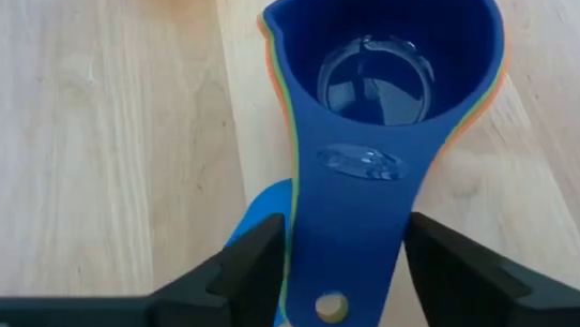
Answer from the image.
[request] the depth at the dark blue measuring cup at <395, 59> (cm)?
[reply] 13.8cm
[request] how far is the dark blue measuring cup at <395, 59> from point <439, 244> in real life
Give it in cm.
[reply] 8.5cm
[request] So how far away from us is point <454, 38> in this picture (cm)?
[reply] 12.1cm
[request] Distance of point <296, 238> from the lens (cm)?
[reply] 10.0cm
[request] Which sits further from the lens, point <213, 165> or point <91, 48>?
[reply] Point <91, 48>
[request] Range to point <439, 244> (cm)?
[reply] 7.9cm
